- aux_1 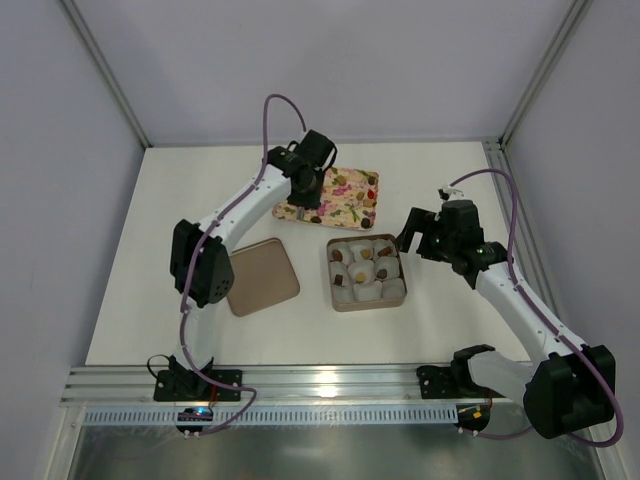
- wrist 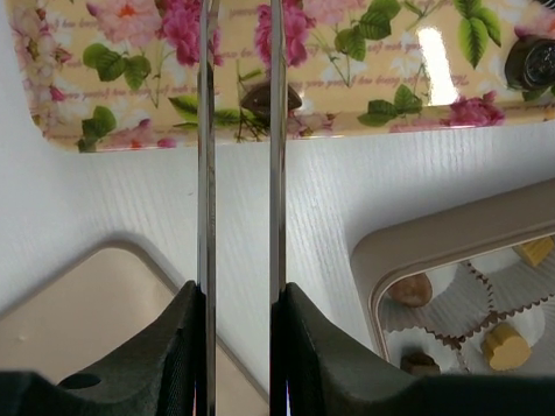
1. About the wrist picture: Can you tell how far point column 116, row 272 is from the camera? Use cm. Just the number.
28.8
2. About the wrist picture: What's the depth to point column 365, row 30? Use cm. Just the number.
24.7
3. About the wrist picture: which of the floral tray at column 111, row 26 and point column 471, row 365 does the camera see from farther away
point column 471, row 365
